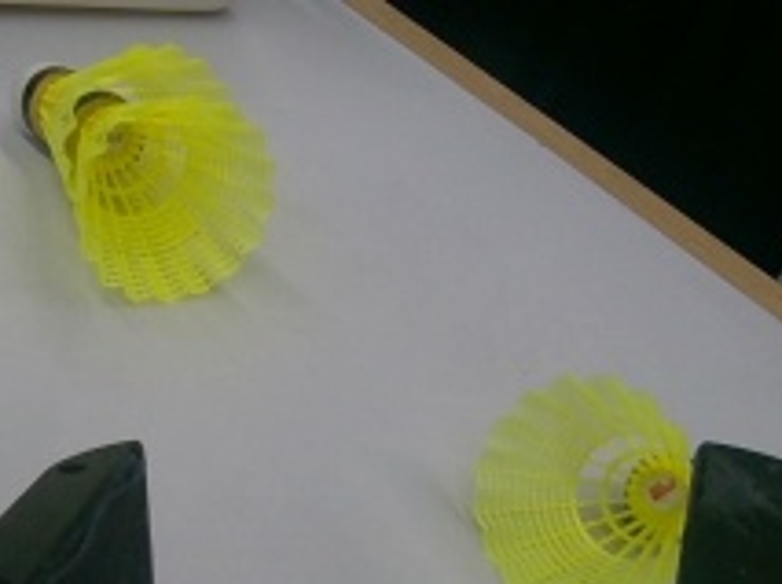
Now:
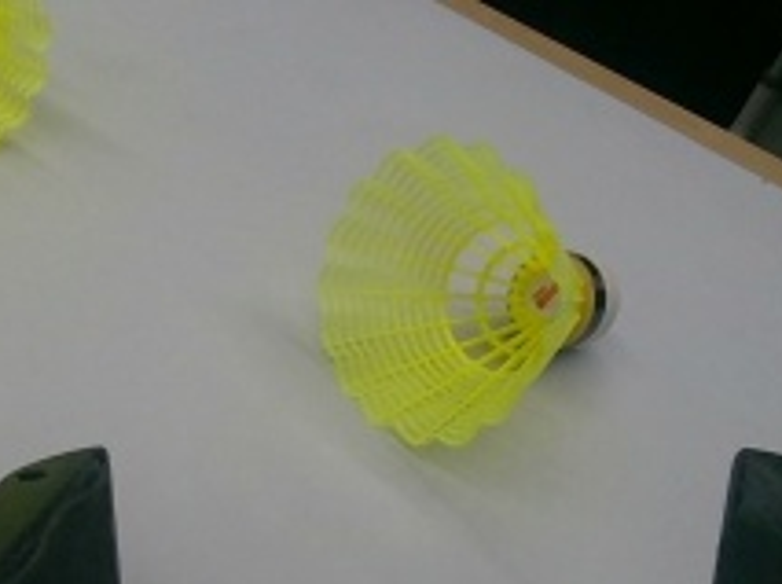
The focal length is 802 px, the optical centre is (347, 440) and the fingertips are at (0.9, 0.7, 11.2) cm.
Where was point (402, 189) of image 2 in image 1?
[561, 399]
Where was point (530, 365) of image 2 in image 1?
[648, 555]
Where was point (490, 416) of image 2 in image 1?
out of view
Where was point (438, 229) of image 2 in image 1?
[583, 431]
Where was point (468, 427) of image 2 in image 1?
out of view
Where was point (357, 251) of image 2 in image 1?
[513, 440]
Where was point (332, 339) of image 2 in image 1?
[481, 510]
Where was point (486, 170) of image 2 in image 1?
[632, 396]
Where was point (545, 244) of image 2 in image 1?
[668, 449]
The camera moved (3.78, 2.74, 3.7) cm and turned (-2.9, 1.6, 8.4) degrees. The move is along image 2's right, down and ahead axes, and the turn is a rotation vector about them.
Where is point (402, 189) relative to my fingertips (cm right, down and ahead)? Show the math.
Same point in image 1: (561, 399)
Lens distortion: small
Without the rotation = (561, 399) rotated by (2.9, -1.6, -8.4) degrees = (527, 330)
Disparity in y = 330 - 189 = 141 px
Pixels from centre = 330 - 440 = -110 px
Depth = (focal length * move down - pixels from centre * move ahead) / disparity = (802 * 2.74 - (-110) * 3.7) / 141 = (2197.48 - (-407)) / 141 = 2604.48 / 141 = 18.5 cm
Right of the camera = (x - centre x) * depth / focal length = (402 - 347) * 18.5 / 802 = 1.3 cm
Down from the camera = (y - centre y) * depth / focal length = (189 - 440) * 18.5 / 802 = -5.8 cm
Offset = (right, down, depth) - fingertips = (1.3, -5.8, 18.5) - (0.9, 0.7, 11.2) = (0.4, -6.5, 7.3) cm
Would the fingertips close on that exact spot? no
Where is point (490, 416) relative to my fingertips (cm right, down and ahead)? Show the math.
Same point in image 1: out of view, so can't triangulate
Estimated depth: about 16.9 cm
Right of the camera = (x - centre x) * depth / focal length = (490 - 347) * 16.9 / 802 = 3.0 cm
Down from the camera = (y - centre y) * depth / focal length = (416 - 440) * 16.9 / 802 = -0.5 cm
Offset = (right, down, depth) - fingertips = (3.0, -0.5, 16.9) - (0.9, 0.7, 11.2) = (2.1, -1.2, 5.7) cm
Would the fingertips close on that exact spot? no
